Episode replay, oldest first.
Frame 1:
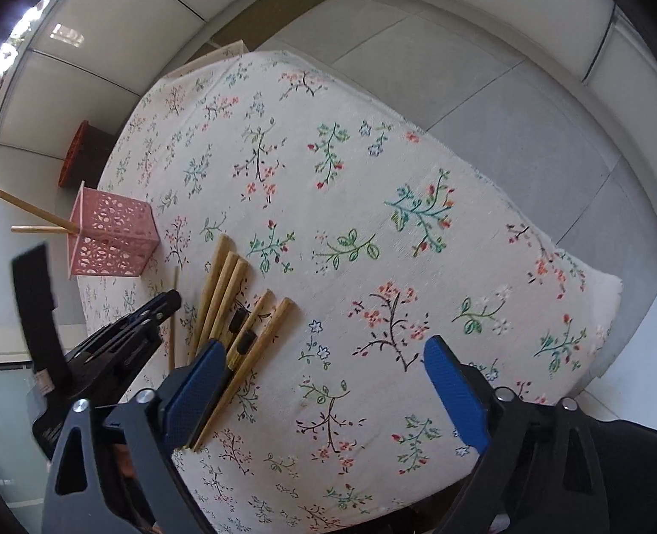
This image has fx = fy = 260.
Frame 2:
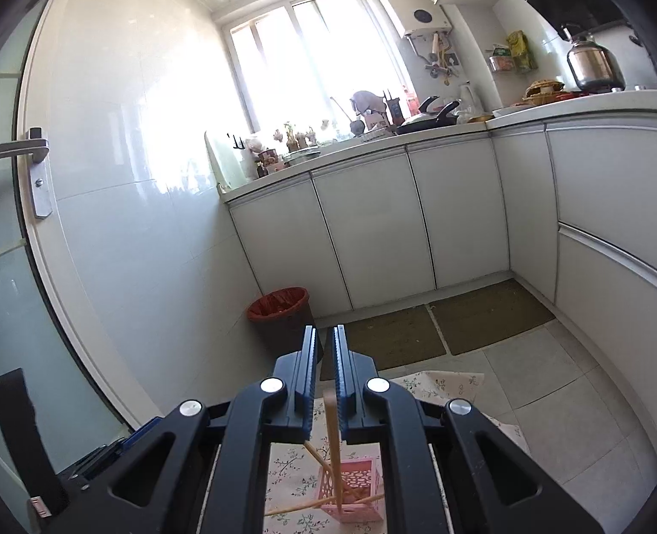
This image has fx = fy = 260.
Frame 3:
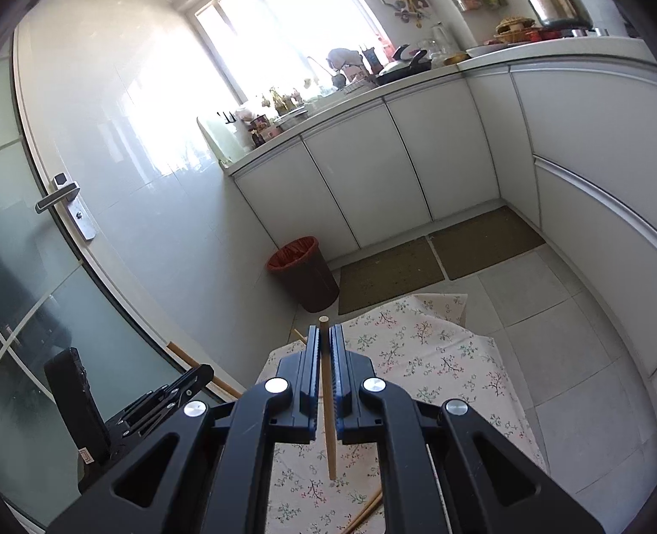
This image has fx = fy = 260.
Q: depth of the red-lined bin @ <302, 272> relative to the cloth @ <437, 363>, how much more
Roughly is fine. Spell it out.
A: sixty-five centimetres
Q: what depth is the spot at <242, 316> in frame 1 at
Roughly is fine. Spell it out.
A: twenty centimetres
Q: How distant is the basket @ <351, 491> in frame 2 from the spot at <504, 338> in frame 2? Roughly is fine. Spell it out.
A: eighty-three centimetres
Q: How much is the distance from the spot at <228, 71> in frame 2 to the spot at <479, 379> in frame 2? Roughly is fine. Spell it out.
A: two hundred eight centimetres
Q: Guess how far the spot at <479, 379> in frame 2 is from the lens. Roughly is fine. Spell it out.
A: fifty centimetres
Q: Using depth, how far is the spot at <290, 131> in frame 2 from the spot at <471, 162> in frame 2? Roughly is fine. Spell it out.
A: one hundred eleven centimetres
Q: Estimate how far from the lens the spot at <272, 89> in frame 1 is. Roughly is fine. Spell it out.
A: twenty centimetres
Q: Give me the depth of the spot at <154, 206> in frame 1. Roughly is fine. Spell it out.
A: twenty-six centimetres
